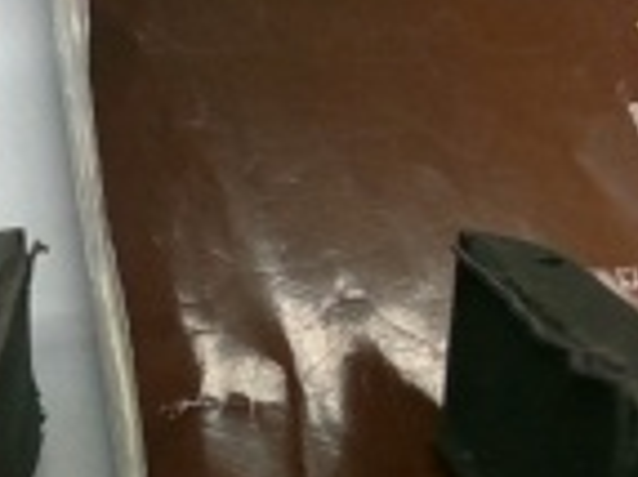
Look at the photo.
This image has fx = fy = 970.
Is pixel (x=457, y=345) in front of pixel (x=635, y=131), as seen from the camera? Yes.
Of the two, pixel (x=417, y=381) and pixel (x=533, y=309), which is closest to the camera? pixel (x=533, y=309)
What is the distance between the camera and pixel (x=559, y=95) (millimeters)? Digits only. 142
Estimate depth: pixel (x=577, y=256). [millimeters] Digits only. 130
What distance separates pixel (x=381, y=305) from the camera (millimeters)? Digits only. 119
